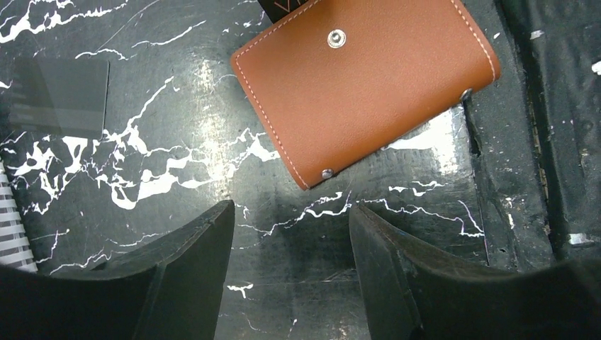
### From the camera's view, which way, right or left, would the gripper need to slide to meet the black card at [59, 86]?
left

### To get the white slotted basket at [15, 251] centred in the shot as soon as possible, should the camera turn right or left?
left

